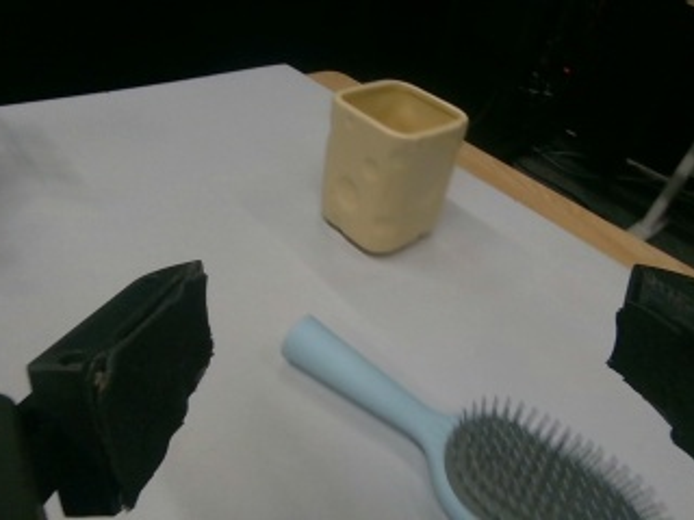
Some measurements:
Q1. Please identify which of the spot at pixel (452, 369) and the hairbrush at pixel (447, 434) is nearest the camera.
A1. The hairbrush at pixel (447, 434)

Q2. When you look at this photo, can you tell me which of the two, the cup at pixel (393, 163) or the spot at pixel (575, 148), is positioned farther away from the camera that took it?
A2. The spot at pixel (575, 148)

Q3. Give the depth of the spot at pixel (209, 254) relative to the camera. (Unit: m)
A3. ~0.365 metres

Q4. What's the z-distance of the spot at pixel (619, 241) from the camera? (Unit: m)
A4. ~0.490 metres

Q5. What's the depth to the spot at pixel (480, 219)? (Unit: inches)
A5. ~17.7 inches

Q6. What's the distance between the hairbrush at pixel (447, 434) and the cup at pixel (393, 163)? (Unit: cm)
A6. ~17.9 centimetres

